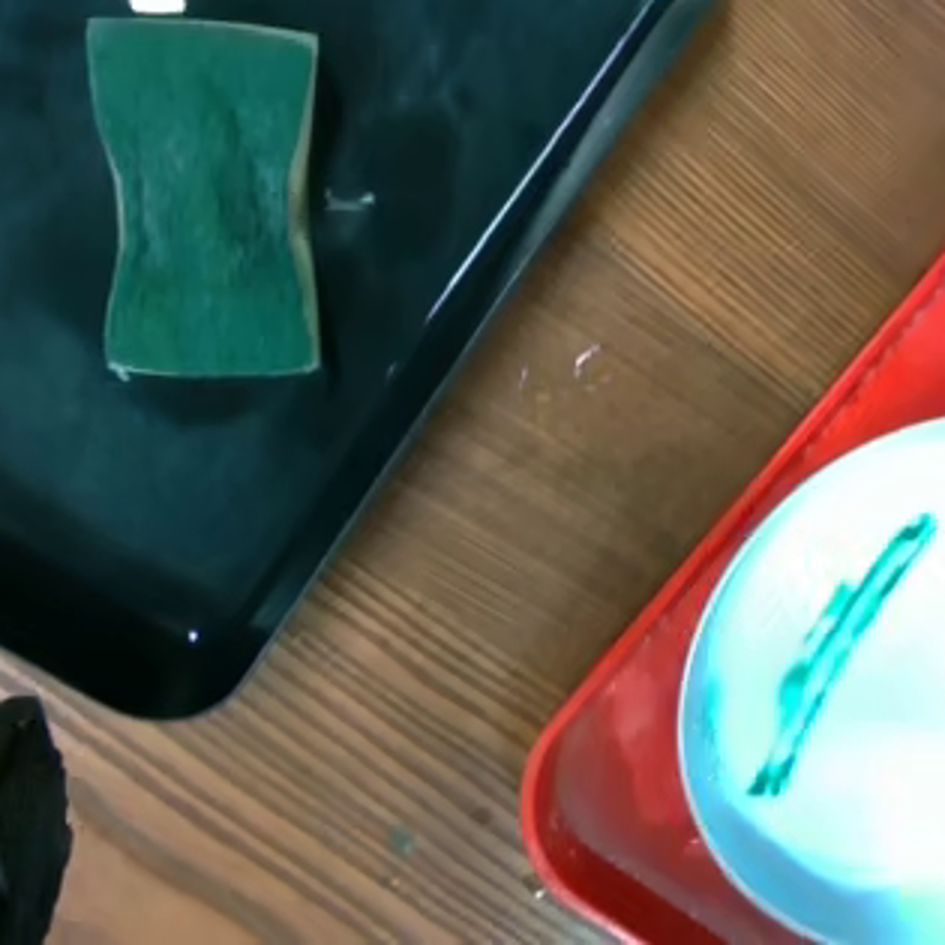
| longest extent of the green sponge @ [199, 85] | 3in |
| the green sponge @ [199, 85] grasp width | 2in |
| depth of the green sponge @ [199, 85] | 9in |
